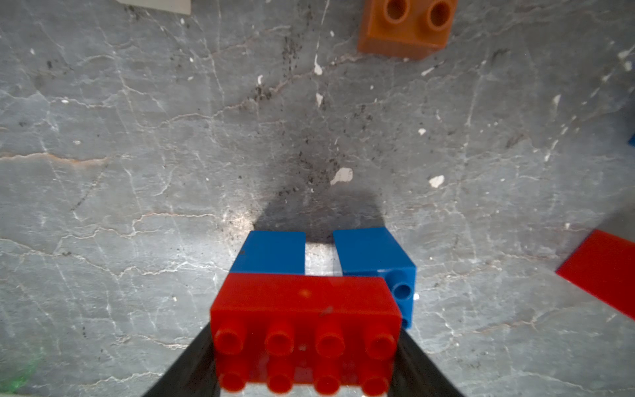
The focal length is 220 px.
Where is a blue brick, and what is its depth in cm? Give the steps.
Location: (272, 251)
Edges: (239, 251), (304, 253)
Span in pixels = √((304 − 239)² + (253 − 251)²) = 65 px
Physical span ≈ 3.2 cm
Depth = focal length × physical span / span in pixels = 220 × 3.2 / 65 = 10.8 cm
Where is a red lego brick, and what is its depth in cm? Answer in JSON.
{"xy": [307, 330], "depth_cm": 7.5}
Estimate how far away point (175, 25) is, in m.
0.102
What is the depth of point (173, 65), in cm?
10.7
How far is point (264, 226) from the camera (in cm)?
13.0
